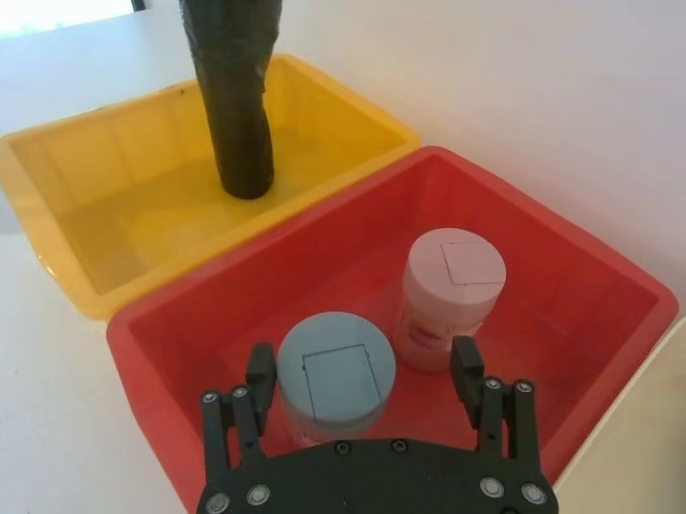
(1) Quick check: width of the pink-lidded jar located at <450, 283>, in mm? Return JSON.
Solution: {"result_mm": 44}
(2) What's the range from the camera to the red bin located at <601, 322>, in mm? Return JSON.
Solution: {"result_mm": 247}
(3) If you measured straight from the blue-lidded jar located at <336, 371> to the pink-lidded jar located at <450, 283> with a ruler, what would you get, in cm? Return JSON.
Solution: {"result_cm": 7}
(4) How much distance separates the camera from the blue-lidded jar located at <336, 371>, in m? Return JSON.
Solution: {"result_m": 0.17}
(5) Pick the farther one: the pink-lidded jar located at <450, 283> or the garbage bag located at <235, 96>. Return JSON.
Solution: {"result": "garbage bag"}
